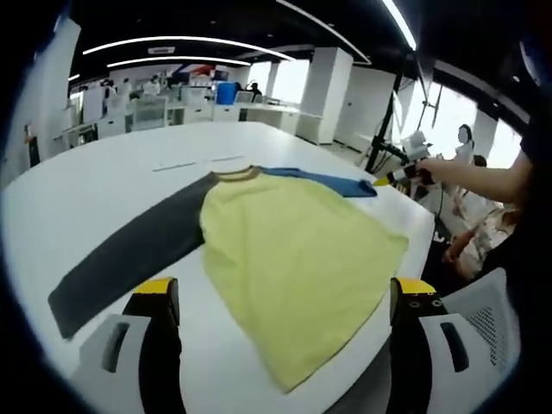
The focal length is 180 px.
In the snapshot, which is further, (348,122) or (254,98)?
(348,122)

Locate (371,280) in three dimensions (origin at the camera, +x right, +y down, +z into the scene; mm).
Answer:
(136, 122, 245)

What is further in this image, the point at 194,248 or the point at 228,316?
the point at 194,248

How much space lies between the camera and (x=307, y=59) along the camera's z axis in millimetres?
4367

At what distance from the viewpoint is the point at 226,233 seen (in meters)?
0.270

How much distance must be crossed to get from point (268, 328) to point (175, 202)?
276mm

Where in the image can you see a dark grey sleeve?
(129,259)

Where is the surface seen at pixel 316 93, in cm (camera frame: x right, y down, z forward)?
(79.3, -271.7, 392.5)

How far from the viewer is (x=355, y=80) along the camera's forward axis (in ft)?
13.567

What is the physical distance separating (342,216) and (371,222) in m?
0.074

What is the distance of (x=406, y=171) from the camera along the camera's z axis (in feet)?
1.310

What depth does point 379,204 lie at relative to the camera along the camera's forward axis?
1.563ft

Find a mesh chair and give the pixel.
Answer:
[486, 328]

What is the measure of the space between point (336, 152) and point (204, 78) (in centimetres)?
504.6

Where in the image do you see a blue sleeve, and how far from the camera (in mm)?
(331,182), 529 mm

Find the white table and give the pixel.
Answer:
[95,185]

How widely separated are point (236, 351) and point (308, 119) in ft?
14.993

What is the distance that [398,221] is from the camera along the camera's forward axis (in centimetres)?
41.8

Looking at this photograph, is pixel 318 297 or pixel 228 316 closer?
pixel 228 316

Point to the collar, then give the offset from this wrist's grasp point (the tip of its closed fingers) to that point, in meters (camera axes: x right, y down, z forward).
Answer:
(238,173), offset (-0.112, -0.124, 0.322)

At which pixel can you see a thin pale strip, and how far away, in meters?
(194, 163), 0.464 meters

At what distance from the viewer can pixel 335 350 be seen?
0.150m

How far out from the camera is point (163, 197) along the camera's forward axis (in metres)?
0.310
